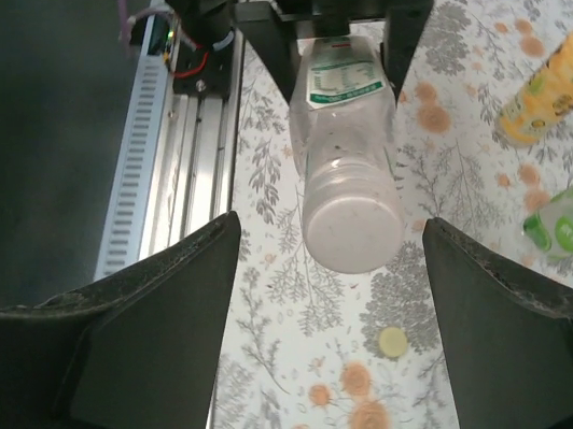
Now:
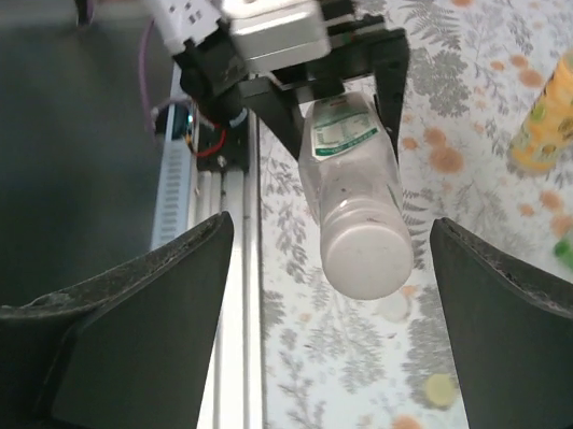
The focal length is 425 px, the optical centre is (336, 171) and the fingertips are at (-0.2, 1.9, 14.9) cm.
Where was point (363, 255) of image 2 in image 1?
[351, 229]
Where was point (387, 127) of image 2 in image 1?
[391, 82]
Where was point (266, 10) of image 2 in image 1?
out of view
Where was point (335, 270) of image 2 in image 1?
[318, 240]
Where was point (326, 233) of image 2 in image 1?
[313, 195]
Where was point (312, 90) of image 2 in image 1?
[315, 26]
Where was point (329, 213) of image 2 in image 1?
[317, 170]
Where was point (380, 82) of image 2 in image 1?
[393, 30]
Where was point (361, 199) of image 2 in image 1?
[356, 161]
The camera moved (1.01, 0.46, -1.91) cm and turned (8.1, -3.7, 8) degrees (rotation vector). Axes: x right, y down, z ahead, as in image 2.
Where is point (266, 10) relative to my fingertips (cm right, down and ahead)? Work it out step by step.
In image 1: out of view, so can't triangulate
Depth by eye ≈ 19.1 cm
Right of the camera = (x − centre x) × depth ÷ focal length = (266 − 336) × 19.1 ÷ 425 = -3.1 cm
Down from the camera = (y − centre y) × depth ÷ focal length = (10 − 171) × 19.1 ÷ 425 = -7.2 cm
Offset = (right, down, depth) − fingertips = (-3.1, -7.2, 19.1) − (-0.2, 1.9, 14.9) = (-2.9, -9.1, 4.2) cm
Between the fingers? no
